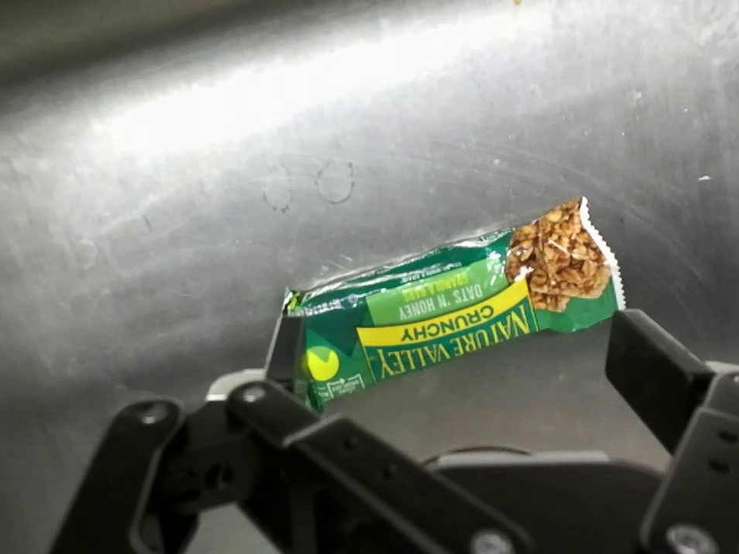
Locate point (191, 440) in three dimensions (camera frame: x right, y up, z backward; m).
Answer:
(-0.033, -0.031, -0.104)

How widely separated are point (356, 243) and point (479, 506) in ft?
0.534

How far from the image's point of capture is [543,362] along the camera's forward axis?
245 mm

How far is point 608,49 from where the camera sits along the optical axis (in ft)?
0.722

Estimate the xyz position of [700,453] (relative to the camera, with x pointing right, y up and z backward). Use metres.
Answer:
(0.050, -0.027, -0.087)

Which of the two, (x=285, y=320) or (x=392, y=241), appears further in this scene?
(x=392, y=241)

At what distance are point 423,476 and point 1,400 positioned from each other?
0.213 meters

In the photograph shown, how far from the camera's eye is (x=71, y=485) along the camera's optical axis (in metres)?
0.241

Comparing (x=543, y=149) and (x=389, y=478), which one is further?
(x=543, y=149)

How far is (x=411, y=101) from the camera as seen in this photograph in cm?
22.1

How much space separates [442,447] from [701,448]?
0.172 m

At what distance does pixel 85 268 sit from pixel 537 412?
20.2cm

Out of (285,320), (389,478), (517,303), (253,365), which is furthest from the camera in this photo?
(253,365)

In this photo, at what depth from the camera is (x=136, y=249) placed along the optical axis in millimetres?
227

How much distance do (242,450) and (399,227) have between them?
14.1 cm

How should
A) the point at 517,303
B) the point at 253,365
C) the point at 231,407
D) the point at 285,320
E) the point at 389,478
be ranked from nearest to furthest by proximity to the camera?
the point at 389,478
the point at 231,407
the point at 285,320
the point at 517,303
the point at 253,365

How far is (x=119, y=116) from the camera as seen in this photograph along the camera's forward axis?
0.709 ft

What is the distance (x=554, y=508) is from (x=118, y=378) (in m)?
0.203

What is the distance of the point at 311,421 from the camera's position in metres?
0.102

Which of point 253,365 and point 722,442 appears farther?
point 253,365

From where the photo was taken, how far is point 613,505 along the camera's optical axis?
0.085 m

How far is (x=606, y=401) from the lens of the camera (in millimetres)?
250

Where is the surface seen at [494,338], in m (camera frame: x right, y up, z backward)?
(0.048, -0.024, -0.218)
